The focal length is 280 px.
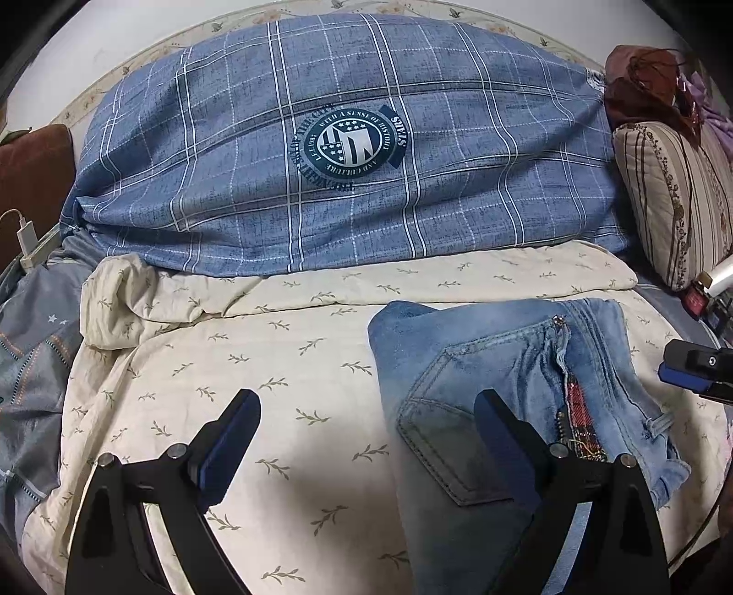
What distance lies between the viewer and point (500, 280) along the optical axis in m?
0.306

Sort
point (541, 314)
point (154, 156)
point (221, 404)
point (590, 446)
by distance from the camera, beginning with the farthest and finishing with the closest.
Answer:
point (154, 156), point (221, 404), point (541, 314), point (590, 446)

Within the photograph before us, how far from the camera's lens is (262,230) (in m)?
0.344

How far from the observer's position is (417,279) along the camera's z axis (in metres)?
0.315

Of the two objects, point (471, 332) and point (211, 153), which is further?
point (211, 153)

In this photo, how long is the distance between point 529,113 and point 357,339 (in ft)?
1.498

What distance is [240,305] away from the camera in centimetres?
30.7

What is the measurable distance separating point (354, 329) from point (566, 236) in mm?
384

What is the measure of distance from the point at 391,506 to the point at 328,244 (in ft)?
0.995

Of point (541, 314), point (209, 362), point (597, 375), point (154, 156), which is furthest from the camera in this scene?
point (154, 156)

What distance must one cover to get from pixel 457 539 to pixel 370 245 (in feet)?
1.058

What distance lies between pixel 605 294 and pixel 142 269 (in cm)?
61.6

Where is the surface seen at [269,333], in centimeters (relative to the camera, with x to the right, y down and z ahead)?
(-9.7, 2.0, 27.2)

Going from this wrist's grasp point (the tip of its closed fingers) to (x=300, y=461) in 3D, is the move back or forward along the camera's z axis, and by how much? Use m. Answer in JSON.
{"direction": "forward", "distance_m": 0.037}

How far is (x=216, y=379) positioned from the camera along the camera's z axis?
0.229 meters

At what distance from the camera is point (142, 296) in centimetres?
27.5

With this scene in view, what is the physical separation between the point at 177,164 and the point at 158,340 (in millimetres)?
268

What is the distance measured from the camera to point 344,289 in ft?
1.001

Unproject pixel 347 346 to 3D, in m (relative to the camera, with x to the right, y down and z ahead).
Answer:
(-0.016, 0.029, 0.249)

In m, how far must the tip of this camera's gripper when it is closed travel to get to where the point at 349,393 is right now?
0.084

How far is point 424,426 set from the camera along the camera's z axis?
0.140 meters

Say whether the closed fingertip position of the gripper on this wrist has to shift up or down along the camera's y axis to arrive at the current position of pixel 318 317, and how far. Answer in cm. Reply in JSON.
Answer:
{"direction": "up", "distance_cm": 3.1}

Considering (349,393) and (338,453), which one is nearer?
(338,453)

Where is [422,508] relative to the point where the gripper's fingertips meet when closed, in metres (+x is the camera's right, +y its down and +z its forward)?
(0.028, 0.060, -0.020)

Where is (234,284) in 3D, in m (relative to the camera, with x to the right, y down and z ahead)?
(-0.167, -0.037, 0.329)

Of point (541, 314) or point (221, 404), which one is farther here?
point (221, 404)

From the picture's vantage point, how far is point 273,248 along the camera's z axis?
1.148 feet
